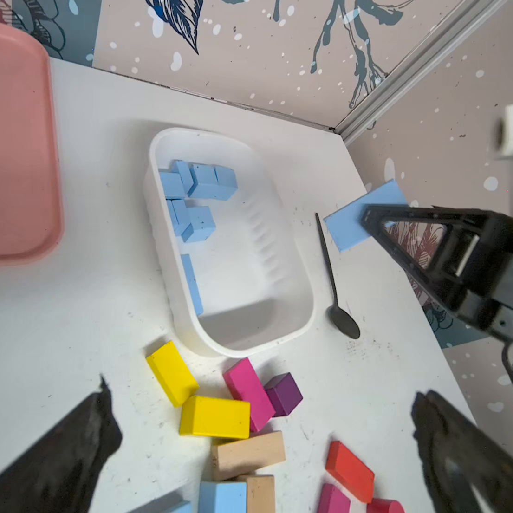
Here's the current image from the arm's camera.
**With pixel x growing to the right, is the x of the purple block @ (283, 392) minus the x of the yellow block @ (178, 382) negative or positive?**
Positive.

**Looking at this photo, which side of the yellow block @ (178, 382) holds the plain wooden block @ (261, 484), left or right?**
Right.

